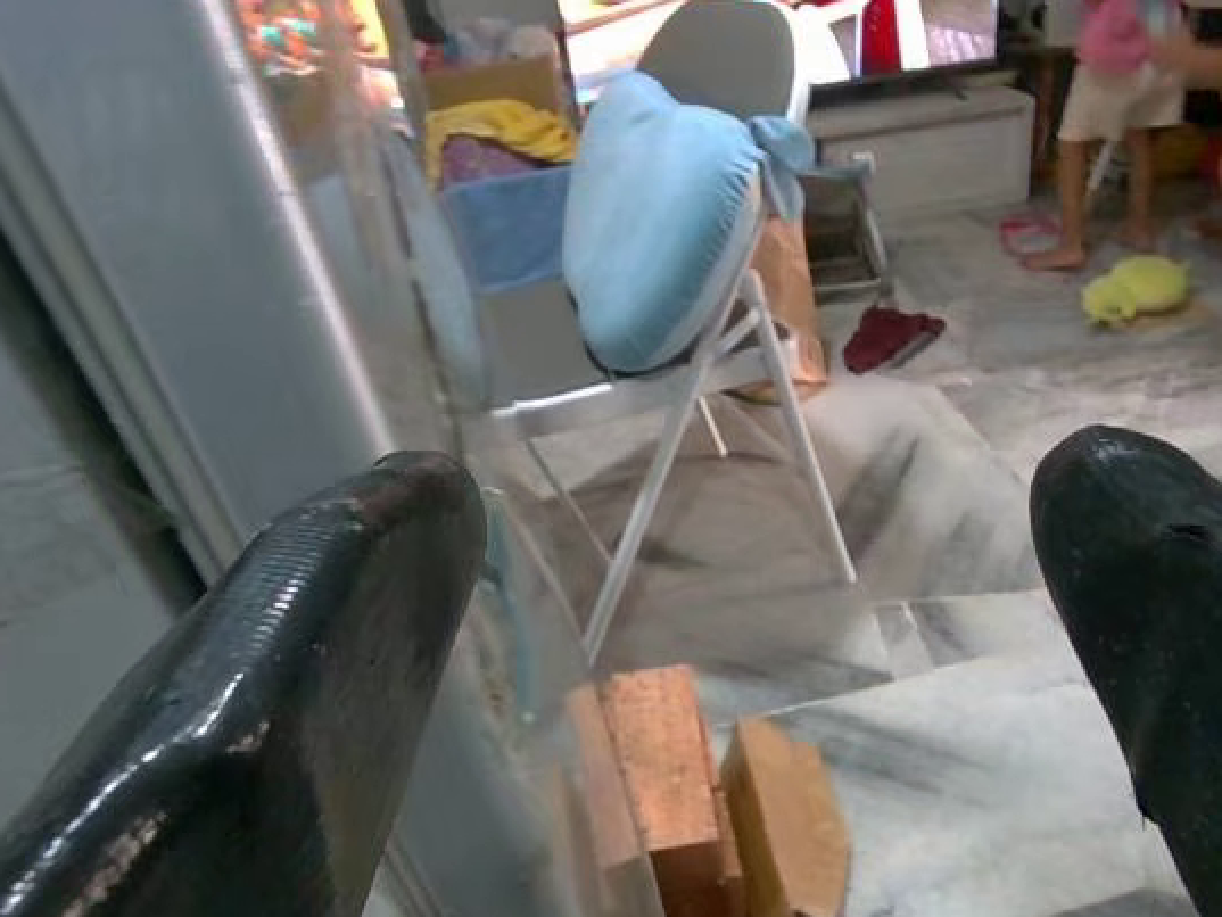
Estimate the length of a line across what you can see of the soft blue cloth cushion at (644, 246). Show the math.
True size ~ 29.1 cm
Opposite edges: (601, 363), (697, 108)
Size in the image = sqrt((697 - 601)**2 + (363 - 108)**2) = 272 px
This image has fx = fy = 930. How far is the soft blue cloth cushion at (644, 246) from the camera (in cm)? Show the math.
Depth = focal length * true size / size in the image = 930 * 29.1 / 272 = 99.5 cm
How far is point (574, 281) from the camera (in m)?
1.140
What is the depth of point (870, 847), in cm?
97.2
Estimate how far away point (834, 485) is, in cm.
151.4
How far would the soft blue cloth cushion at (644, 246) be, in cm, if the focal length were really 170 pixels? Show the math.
Depth = focal length * true size / size in the image = 170 * 29.1 / 272 = 18.2 cm
